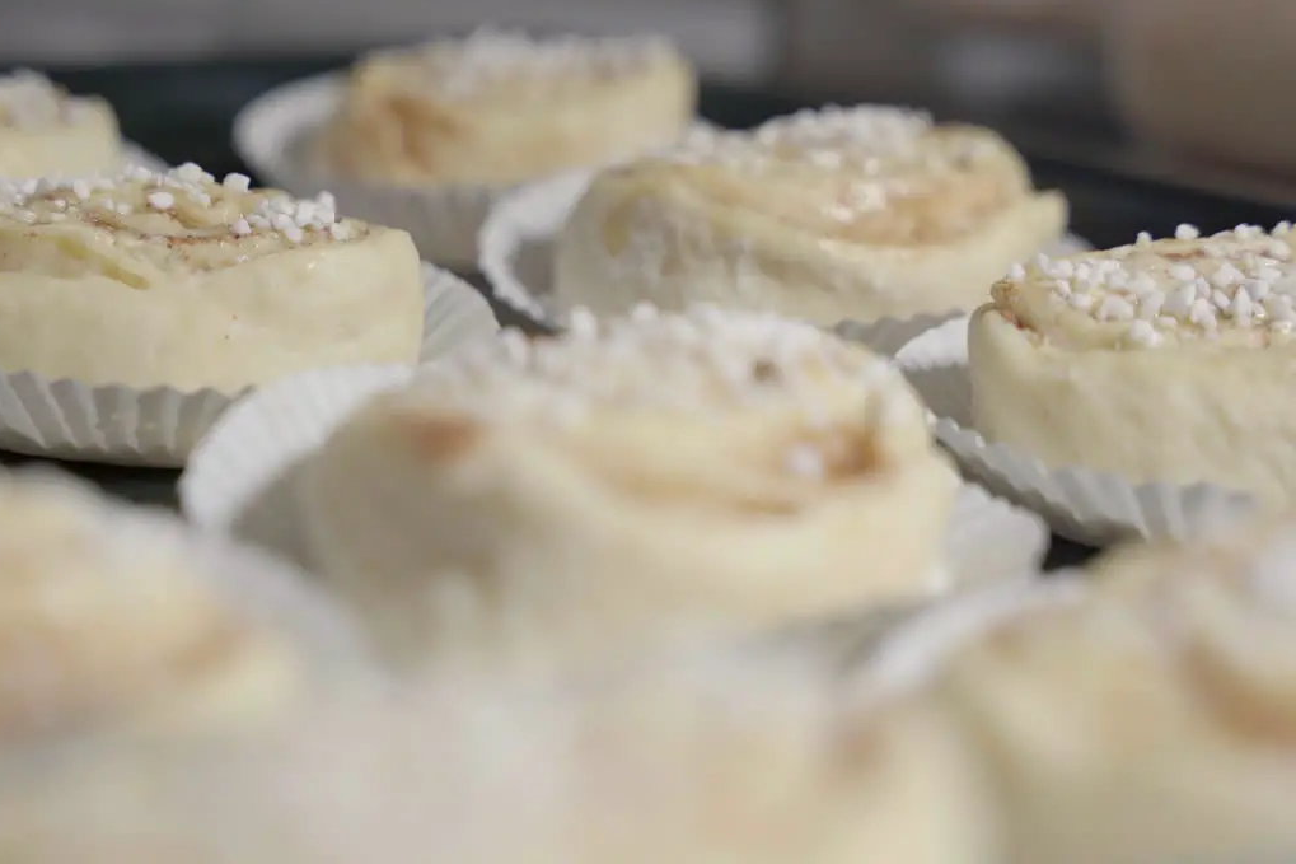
(1) Using depth, how far is the pastry dough located at 626,489 from the fluted paper liner located at 328,398? Roughly is fine.
Solution: About 65 millimeters, straight-line.
(2) Using depth, how far is the spot at pixel 707,612 from the spot at pixel 892,732? Roughly is fine.
Solution: About 49 millimeters, straight-line.
(3) Using depth, how far is the spot at pixel 388,561 from the spot at pixel 199,703? Roughly is fine.
Solution: About 66 millimeters, straight-line.
(4) Where along the depth axis is the pastry dough located at 626,489, counting from the camera? Roughly is fine.
Solution: 307 millimeters or so.
